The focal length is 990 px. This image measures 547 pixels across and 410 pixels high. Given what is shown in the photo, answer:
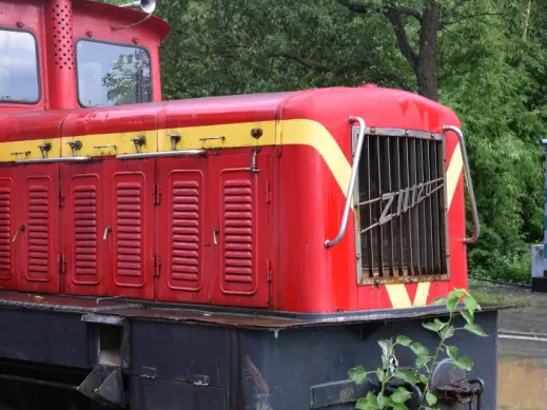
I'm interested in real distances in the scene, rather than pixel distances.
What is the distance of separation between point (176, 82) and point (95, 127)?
993 centimetres

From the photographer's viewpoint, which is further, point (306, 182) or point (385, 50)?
point (385, 50)

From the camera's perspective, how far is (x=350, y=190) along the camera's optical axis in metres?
5.44

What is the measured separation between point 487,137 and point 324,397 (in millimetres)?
18326

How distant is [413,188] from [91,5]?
10.1 ft

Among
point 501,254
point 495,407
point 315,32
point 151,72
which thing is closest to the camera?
point 495,407

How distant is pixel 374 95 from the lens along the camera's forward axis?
5933 millimetres

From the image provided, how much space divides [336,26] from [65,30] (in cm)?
879

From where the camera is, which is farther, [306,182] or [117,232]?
[117,232]

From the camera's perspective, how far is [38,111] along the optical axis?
7.35 metres

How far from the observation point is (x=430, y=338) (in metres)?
6.07

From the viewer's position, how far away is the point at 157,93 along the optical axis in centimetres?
803

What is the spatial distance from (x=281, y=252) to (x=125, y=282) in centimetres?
134

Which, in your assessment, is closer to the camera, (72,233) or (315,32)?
(72,233)

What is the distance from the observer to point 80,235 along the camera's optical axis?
6784mm

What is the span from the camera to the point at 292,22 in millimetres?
15674

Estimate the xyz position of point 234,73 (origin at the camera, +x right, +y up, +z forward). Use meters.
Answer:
(-0.64, 2.15, 16.09)

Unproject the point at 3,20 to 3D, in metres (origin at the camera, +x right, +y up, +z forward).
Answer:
(-2.01, 1.37, 7.33)

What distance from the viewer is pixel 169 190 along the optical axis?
6.23 meters

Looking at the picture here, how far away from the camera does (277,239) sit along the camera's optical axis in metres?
5.68

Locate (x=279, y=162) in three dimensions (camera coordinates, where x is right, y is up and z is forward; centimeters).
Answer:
(4, 24, 566)

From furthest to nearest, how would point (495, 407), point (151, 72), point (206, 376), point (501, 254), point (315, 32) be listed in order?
1. point (501, 254)
2. point (315, 32)
3. point (151, 72)
4. point (495, 407)
5. point (206, 376)

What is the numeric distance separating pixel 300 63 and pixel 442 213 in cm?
980
